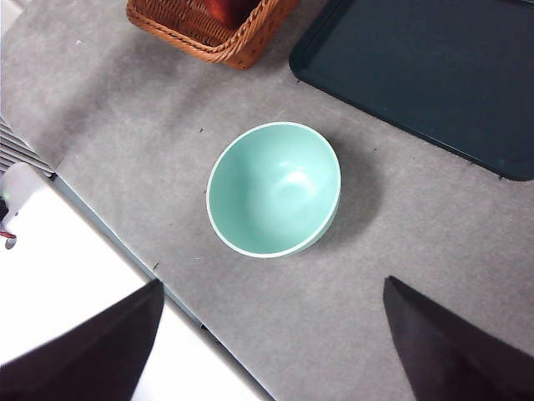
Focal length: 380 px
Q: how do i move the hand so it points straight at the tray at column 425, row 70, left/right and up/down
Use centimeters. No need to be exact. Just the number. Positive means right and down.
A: [+14, -6]
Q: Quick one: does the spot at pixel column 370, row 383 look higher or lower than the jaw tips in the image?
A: lower
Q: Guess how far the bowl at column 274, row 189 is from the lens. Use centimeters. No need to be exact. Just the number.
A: 37
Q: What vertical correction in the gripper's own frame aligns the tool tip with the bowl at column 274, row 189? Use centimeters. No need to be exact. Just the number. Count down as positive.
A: +5
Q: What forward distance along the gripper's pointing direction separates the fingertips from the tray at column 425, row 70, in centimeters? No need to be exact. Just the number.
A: 27
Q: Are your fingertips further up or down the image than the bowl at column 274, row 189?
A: down
